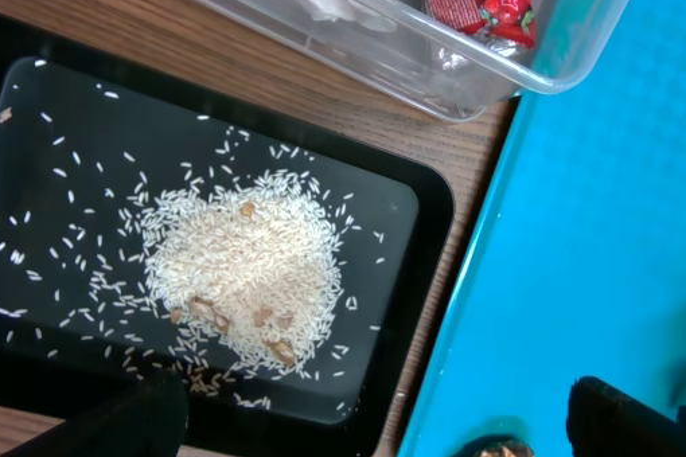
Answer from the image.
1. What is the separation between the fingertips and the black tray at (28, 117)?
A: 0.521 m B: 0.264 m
B
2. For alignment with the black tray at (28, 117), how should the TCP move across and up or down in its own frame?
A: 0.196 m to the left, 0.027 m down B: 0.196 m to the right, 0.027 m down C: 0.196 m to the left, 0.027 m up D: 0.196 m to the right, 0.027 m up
C
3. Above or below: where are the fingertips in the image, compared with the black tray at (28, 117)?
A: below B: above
A
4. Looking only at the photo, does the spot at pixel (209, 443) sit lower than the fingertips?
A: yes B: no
A
